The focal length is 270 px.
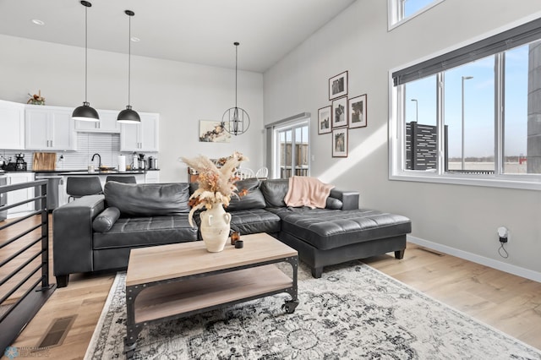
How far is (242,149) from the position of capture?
301 inches

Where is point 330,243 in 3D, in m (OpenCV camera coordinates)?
(0.53, 0.57, 2.46)

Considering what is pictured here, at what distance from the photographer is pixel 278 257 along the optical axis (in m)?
1.85

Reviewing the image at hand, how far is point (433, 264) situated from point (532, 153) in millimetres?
1394

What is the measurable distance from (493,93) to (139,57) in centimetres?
688

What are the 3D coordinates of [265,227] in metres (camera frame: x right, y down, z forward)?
(-0.05, 0.54, 3.10)

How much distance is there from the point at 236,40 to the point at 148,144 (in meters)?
3.03

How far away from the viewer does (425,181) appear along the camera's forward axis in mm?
3410

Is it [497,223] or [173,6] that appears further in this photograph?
[173,6]

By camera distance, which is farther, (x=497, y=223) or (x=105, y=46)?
(x=105, y=46)

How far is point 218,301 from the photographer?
1675mm

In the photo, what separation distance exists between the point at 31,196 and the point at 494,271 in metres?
7.28

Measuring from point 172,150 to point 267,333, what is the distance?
19.5ft

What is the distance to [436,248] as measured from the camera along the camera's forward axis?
3311 millimetres

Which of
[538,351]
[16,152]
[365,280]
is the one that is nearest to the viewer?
[538,351]

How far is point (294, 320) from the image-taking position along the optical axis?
181 cm

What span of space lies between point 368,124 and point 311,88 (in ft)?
6.23

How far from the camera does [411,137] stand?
3781mm

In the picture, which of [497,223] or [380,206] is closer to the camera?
[497,223]

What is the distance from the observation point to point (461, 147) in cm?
327

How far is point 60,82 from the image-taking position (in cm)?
592

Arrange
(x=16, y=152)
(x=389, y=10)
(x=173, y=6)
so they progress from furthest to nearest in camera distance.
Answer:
(x=16, y=152), (x=173, y=6), (x=389, y=10)

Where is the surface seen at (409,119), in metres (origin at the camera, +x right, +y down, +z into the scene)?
(1.92, -0.83, 3.79)
